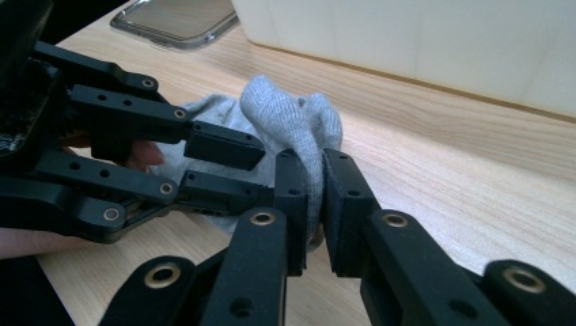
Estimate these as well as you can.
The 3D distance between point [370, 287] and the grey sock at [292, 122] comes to 5.7 centimeters.
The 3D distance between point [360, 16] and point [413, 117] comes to 6.8 centimeters.
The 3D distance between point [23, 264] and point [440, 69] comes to 26.6 centimeters.
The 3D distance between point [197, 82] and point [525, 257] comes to 24.4 centimeters.
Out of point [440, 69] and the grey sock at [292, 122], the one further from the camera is point [440, 69].
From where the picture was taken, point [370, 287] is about 7.1 centimeters away.
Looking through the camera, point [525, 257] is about 11.7 centimeters away.
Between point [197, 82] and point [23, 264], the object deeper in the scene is point [197, 82].
